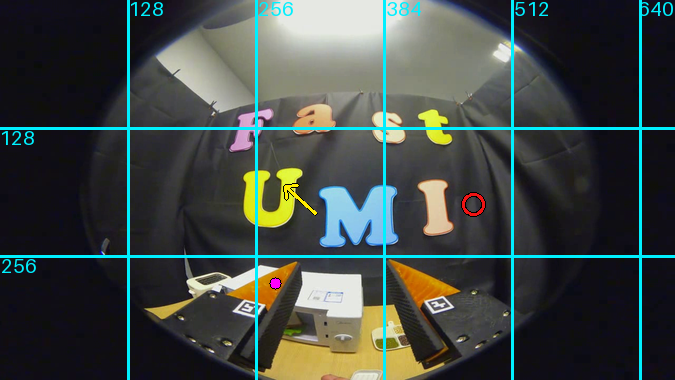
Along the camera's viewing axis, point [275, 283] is 10.5 cm out.
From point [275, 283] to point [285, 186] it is 67.9 cm.
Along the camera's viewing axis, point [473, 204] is 65.6 cm out.
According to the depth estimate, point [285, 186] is 74.4 cm from the camera.
